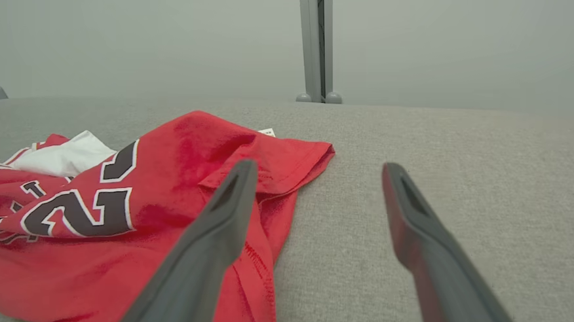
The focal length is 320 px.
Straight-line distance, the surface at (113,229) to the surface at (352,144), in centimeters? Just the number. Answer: 23.4
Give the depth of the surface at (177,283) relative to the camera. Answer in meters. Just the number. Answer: 0.067
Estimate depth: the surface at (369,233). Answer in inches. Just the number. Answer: 9.7
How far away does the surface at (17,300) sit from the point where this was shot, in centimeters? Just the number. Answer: 22.1
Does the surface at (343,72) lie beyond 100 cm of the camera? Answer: No.
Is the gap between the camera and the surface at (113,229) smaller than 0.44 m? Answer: Yes.
